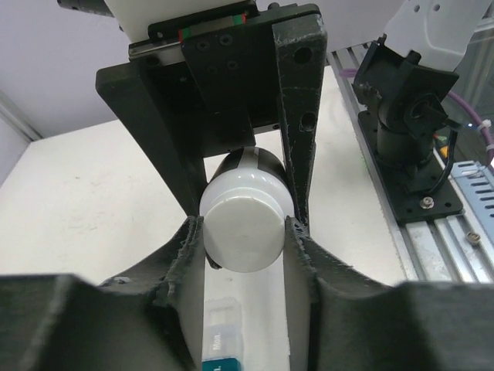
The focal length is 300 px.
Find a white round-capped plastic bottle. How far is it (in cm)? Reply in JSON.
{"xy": [245, 201], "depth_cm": 13.2}
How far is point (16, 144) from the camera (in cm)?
70.7
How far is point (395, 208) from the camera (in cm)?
34.3
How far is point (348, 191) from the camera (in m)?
0.382
